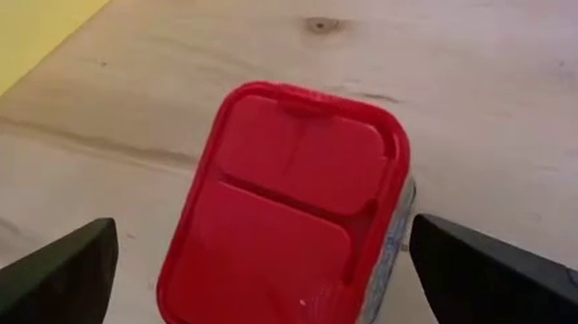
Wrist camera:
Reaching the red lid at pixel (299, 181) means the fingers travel 0 cm to the right, 2 cm up and 0 cm back.
